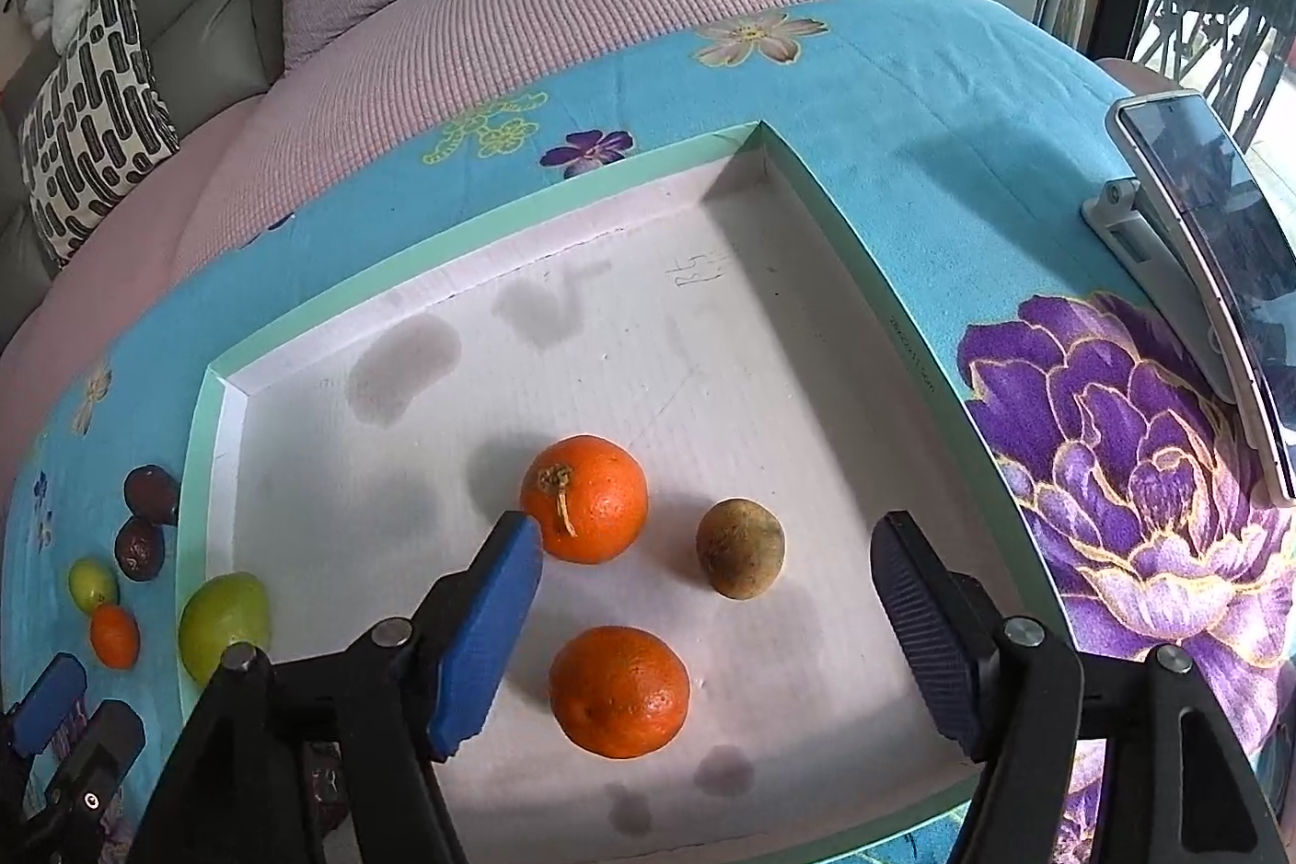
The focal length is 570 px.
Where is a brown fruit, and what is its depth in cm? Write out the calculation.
Position in the image: (738, 539)
Endpoints: (696, 549), (784, 549)
Size in pixels = 784 - 696 = 88 px
Real size ≈ 2.3 cm
Depth = focal length × real size / size in pixels = 570 × 2.3 / 88 = 14.9 cm
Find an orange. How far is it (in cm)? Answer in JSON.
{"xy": [620, 689], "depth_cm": 11.5}
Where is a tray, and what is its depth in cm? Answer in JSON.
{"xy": [666, 303], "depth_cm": 20.5}
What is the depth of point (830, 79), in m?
0.265
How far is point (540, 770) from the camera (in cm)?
13.0
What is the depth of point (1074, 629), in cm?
12.5
